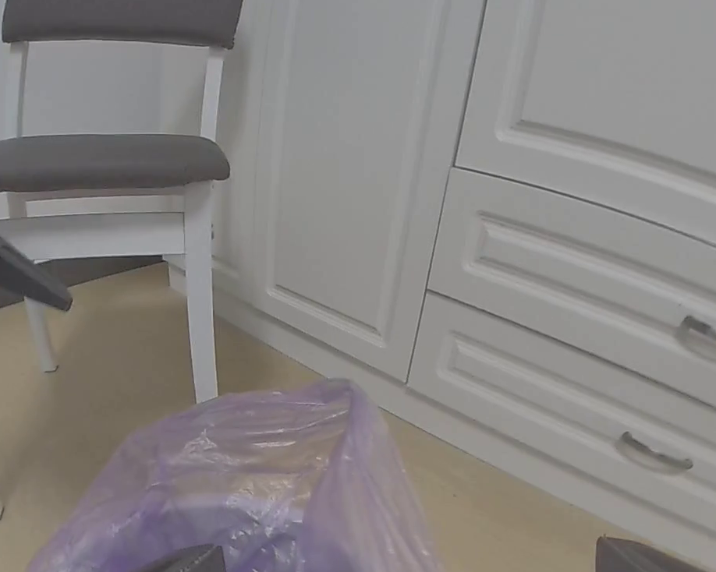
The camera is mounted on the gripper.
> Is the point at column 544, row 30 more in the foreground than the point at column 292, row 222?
yes
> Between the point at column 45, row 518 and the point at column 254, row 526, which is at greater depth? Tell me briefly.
It would be the point at column 45, row 518.
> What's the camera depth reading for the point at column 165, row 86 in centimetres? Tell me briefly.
It's 91.5 cm away.
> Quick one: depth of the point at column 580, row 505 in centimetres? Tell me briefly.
Somewhere near 52.3 cm.
